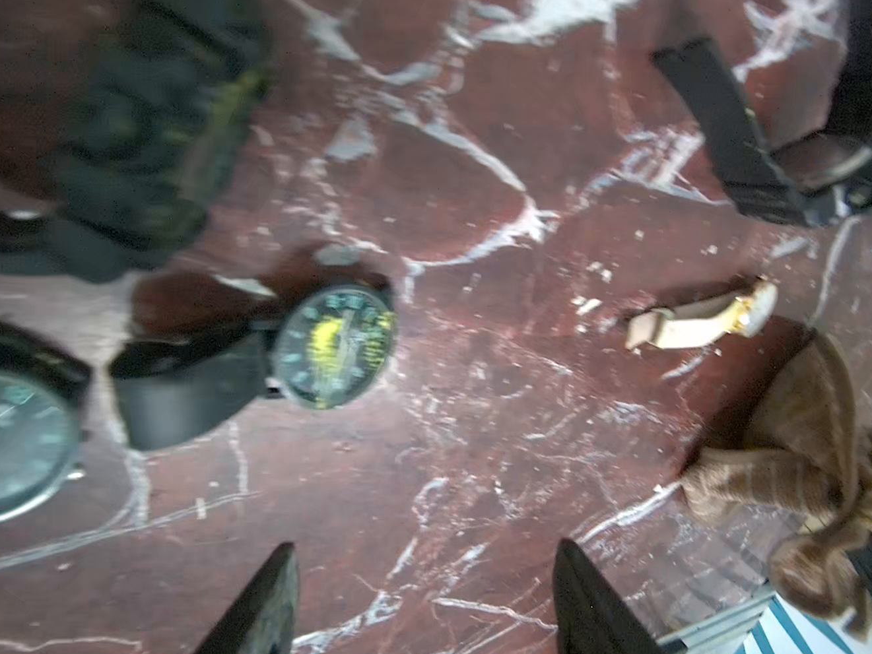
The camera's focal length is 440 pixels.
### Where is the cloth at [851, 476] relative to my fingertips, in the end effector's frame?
right: 8.6in, down: 3.4in and forward: 4.1in

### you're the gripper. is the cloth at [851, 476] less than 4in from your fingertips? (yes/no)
no

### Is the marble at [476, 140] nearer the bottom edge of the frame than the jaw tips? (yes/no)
no

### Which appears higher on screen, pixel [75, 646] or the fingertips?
the fingertips

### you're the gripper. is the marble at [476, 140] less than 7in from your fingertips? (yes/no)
yes

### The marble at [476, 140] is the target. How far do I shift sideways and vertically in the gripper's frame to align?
right: 0.7in and up: 2.7in

